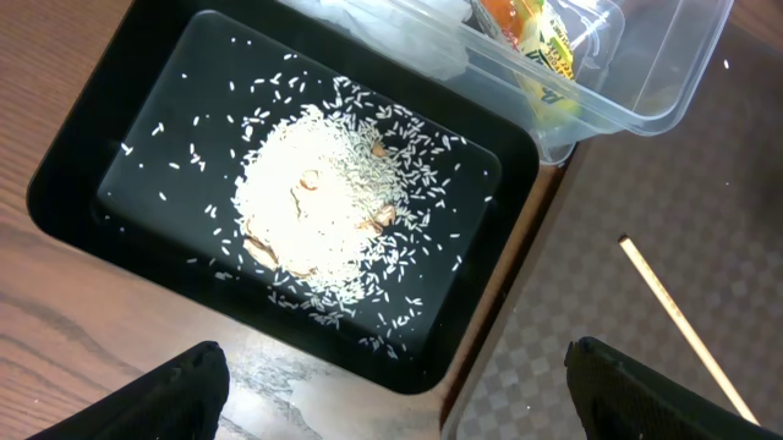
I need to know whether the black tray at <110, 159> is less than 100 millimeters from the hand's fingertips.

no

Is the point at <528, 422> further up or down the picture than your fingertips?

down

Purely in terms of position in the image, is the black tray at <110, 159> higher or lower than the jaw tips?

higher

